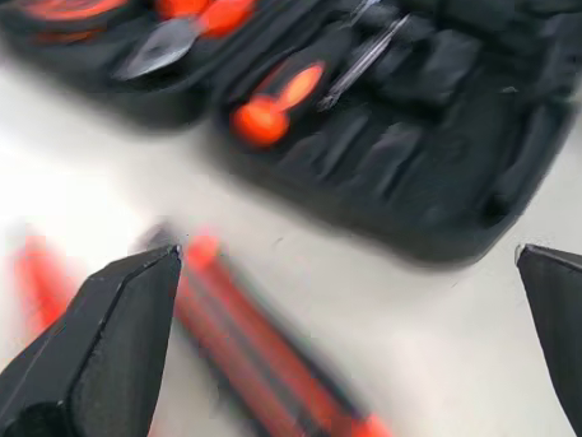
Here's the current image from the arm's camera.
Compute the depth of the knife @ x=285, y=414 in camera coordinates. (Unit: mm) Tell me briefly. The camera is separated from the knife @ x=285, y=414 by 156mm.
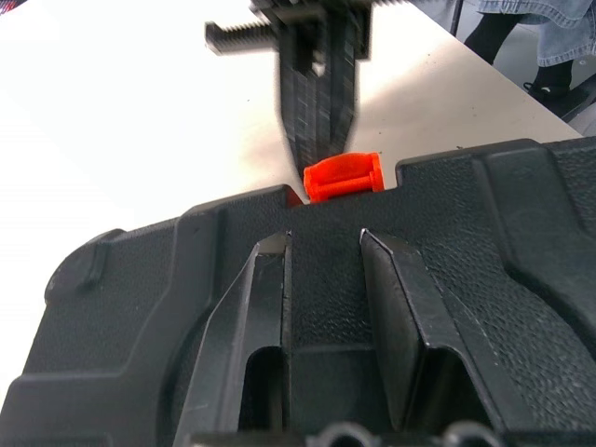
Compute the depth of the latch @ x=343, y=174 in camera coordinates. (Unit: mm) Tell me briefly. The camera is separated from the latch @ x=343, y=174 by 129mm.
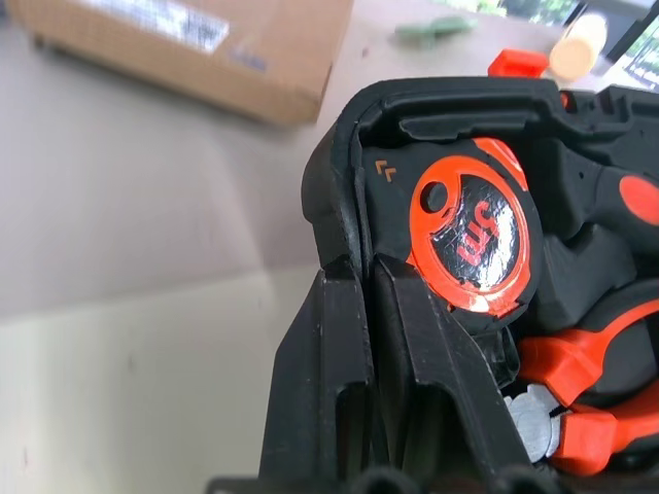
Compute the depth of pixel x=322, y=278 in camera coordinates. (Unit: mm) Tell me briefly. The camera is separated from pixel x=322, y=278 by 83mm.
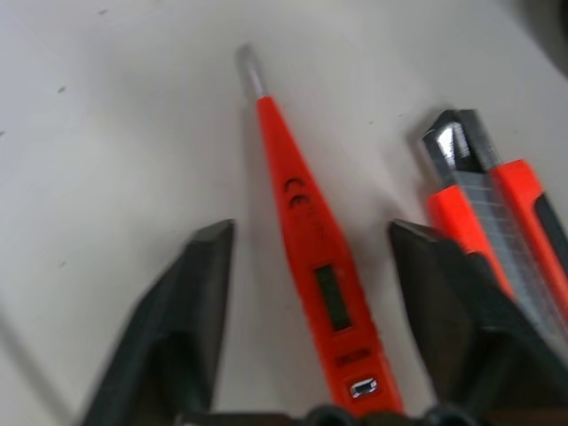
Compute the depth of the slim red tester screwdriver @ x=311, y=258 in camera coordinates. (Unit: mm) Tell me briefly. The camera is separated from the slim red tester screwdriver @ x=311, y=258 by 95mm.
